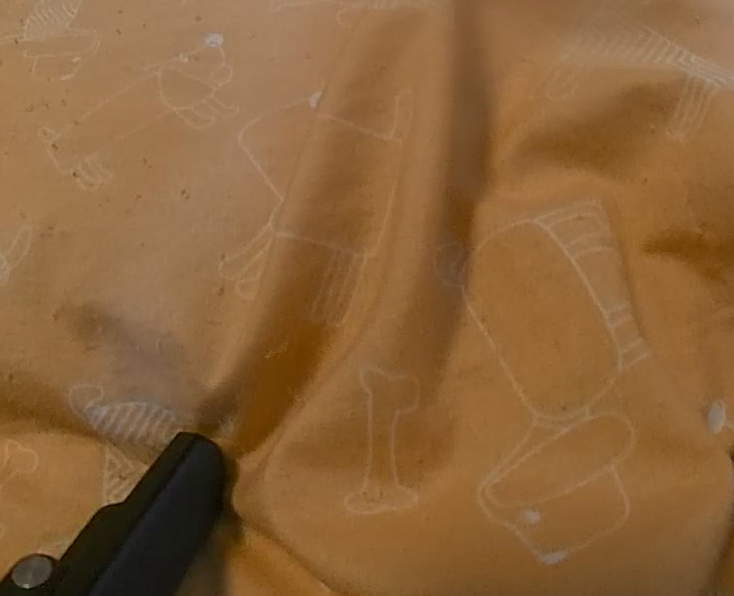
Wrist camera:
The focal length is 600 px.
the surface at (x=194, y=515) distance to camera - 9 cm
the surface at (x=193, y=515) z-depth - 9 cm
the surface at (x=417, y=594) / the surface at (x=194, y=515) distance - 4 cm
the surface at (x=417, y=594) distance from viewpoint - 8 cm
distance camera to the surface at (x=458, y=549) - 8 cm
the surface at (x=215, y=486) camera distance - 10 cm
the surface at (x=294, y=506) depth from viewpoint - 9 cm
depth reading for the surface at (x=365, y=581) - 9 cm
